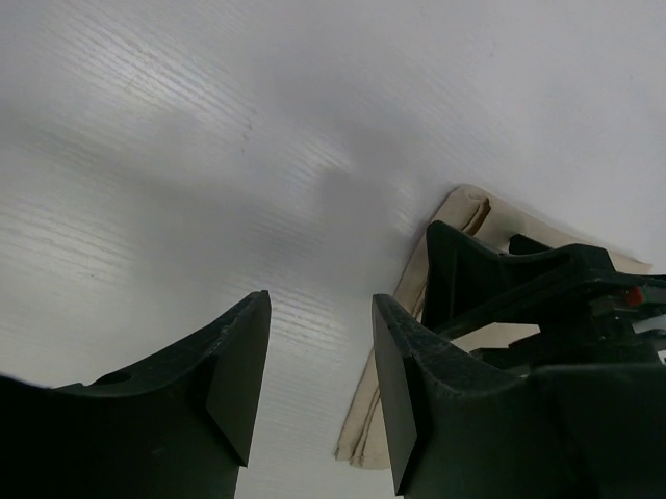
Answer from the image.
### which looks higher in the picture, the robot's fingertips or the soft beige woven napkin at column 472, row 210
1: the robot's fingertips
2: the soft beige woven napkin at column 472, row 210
2: the soft beige woven napkin at column 472, row 210

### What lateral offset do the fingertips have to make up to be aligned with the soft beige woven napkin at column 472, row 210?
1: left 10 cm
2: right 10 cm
2: right 10 cm

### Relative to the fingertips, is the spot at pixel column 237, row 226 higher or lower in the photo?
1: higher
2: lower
1: higher

